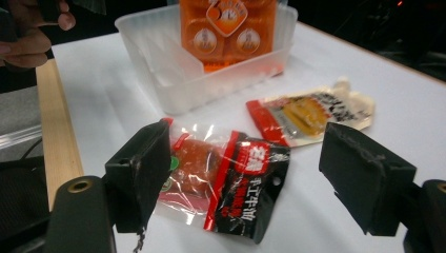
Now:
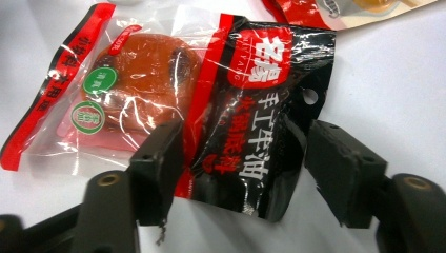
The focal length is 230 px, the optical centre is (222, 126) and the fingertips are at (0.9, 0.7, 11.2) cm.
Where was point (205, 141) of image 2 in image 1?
[222, 201]
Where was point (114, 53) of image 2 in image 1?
[176, 149]
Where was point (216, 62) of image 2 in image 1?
[229, 159]
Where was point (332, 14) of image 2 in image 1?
[290, 137]
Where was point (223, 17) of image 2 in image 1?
[233, 133]
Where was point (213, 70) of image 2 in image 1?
[227, 163]
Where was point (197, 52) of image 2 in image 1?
[219, 152]
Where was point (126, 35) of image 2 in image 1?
[182, 139]
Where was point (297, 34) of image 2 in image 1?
[271, 146]
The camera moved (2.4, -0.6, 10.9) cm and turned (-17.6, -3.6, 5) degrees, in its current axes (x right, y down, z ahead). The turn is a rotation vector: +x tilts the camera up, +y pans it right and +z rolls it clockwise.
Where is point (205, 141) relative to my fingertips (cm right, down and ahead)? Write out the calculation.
Match in image 1: (222, 201)
Lens distortion: small
Without the rotation = (222, 201) rotated by (17.6, 3.6, -5) degrees = (239, 127)
Parallax in x = 239 - 205 = 34 px
Pixels from centre = 239 - 222 = 17 px
Depth = (focal length · move right - pixels from centre · move ahead) / parallax = (230 · 2.4 - 17 · 10.9) / 34 = (552 - 185.3) / 34 = 366.7 / 34 = 10.8 cm
Right of the camera = (x - centre x) · depth / focal length = (205 - 222) · 10.8 / 230 = -0.8 cm
Down from the camera = (y - centre y) · depth / focal length = (141 - 126) · 10.8 / 230 = 0.7 cm
From the fingertips = (right, down, depth) - fingertips = (-0.8, 0.7, 10.8) - (0.9, 0.7, 11.2) = (-1.7, 0.0, -0.4) cm
Between the fingers? yes
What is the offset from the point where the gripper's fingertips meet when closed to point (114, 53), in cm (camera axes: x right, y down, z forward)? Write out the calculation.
Match in image 1: (176, 149)
Lens distortion: small
Without the rotation = (176, 149) rotated by (17.6, 3.6, -5) degrees = (189, 81)
Parallax in x = 189 - 114 = 75 px
Pixels from centre = 189 - 222 = -33 px
Depth = (focal length · move right - pixels from centre · move ahead) / parallax = (230 · 2.4 - (-33) · 10.9) / 75 = (552 - (-359.7)) / 75 = 911.7 / 75 = 12.2 cm
Right of the camera = (x - centre x) · depth / focal length = (114 - 222) · 12.2 / 230 = -5.7 cm
Down from the camera = (y - centre y) · depth / focal length = (53 - 126) · 12.2 / 230 = -3.9 cm
From the fingertips = (right, down, depth) - fingertips = (-5.7, -3.9, 12.2) - (0.9, 0.7, 11.2) = (-6.6, -4.6, 1.0) cm
Between the fingers? no
